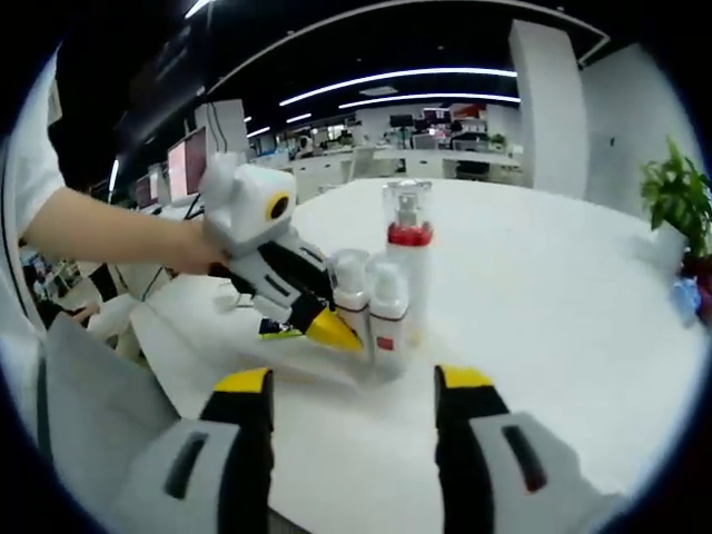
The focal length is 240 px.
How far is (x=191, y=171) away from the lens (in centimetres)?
58.3

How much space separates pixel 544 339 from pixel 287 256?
0.307 meters

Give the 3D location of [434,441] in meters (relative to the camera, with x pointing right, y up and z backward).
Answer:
(0.066, -0.143, -0.142)

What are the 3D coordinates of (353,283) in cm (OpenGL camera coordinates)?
(0.0, -1.3, -17.6)

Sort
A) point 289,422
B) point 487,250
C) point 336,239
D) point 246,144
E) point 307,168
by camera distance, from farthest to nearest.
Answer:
point 246,144, point 307,168, point 336,239, point 487,250, point 289,422

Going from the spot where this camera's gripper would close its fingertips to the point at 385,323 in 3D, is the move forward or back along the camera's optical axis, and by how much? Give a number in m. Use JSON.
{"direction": "forward", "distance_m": 0.046}

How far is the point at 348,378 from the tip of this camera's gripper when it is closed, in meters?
0.105

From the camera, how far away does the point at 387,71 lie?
11.212 feet

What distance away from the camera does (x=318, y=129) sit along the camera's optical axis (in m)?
4.926

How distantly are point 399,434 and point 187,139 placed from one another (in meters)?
0.916

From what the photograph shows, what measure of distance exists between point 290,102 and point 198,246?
5805mm

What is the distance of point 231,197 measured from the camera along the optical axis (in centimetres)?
15.5

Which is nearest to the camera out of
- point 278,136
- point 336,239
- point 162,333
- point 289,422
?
point 289,422

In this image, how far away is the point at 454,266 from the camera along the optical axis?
14.21 inches

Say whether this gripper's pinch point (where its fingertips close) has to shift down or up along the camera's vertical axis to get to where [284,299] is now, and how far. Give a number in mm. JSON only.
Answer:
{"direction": "up", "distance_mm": 28}

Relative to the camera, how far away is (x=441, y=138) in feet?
11.566

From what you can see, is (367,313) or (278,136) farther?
(278,136)

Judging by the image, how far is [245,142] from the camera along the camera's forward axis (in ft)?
12.883

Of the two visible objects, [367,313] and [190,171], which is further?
[190,171]

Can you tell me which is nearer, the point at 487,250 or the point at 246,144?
the point at 487,250

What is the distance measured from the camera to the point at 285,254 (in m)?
0.221

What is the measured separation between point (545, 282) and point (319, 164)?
285.2 centimetres

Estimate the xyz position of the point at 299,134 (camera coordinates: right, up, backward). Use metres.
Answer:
(-1.284, 3.137, -4.824)

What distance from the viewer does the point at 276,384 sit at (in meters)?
0.213

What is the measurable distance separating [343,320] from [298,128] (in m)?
5.948

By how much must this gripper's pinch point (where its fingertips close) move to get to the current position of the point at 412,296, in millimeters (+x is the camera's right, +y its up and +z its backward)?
(41, 28, -76)

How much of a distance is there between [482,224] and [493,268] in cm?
20.7
